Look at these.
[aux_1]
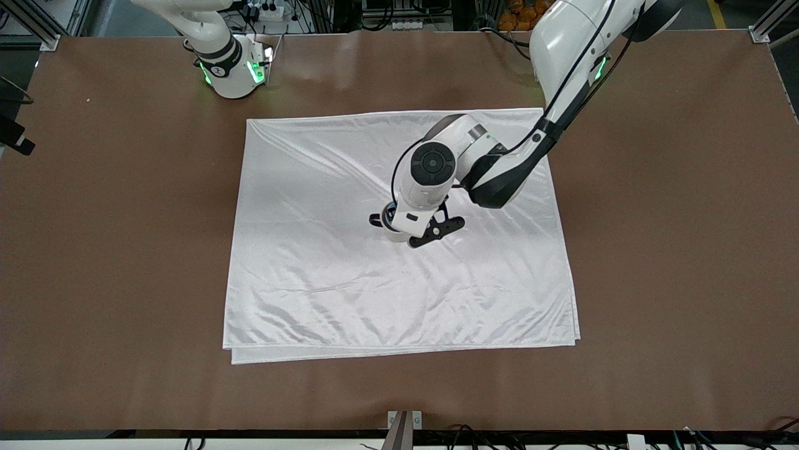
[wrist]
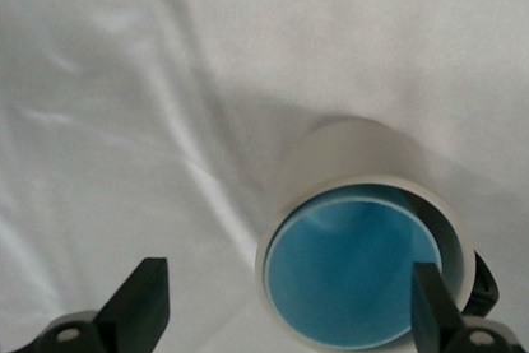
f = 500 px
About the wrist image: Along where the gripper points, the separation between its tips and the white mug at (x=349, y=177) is 1.5 inches.
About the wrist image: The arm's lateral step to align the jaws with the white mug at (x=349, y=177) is 0.9 inches right.
